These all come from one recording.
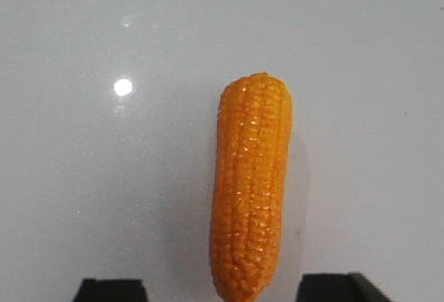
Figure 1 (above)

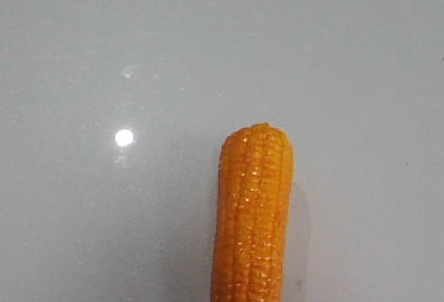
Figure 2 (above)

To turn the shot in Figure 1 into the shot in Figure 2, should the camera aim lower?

no

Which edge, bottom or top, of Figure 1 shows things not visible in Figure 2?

bottom

